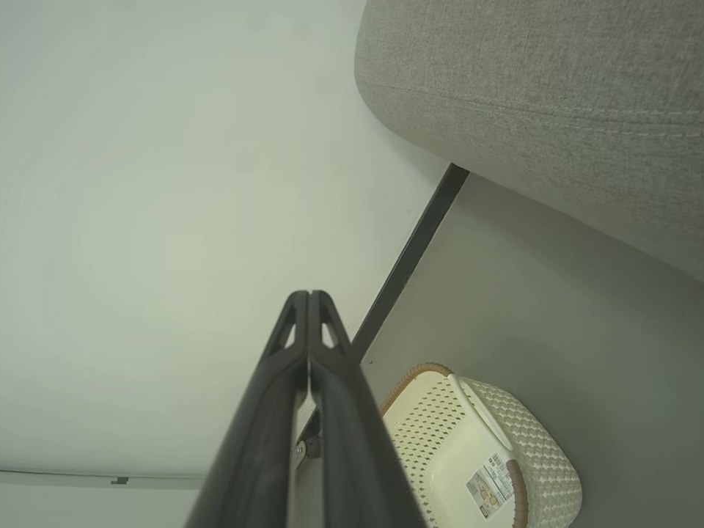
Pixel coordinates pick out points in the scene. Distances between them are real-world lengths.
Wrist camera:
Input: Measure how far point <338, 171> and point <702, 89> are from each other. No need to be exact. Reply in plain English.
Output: Around 53 cm, point to point.
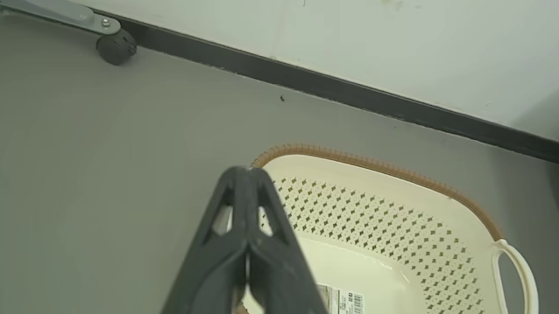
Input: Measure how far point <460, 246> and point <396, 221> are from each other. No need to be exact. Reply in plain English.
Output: Around 8 cm, point to point.
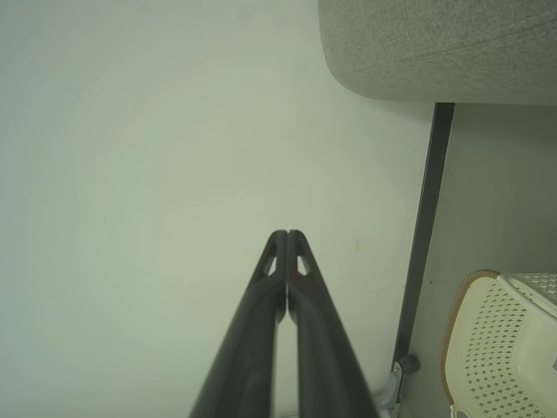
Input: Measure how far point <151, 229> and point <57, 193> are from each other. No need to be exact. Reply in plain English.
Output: Around 18 cm, point to point.
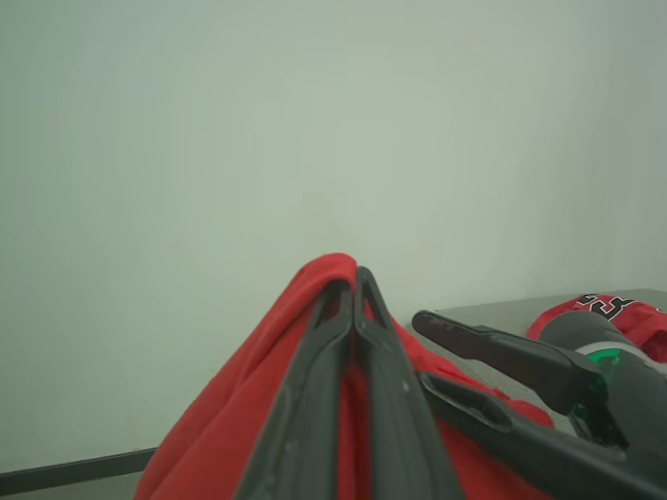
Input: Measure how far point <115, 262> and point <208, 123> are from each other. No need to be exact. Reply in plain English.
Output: Around 28 cm, point to point.
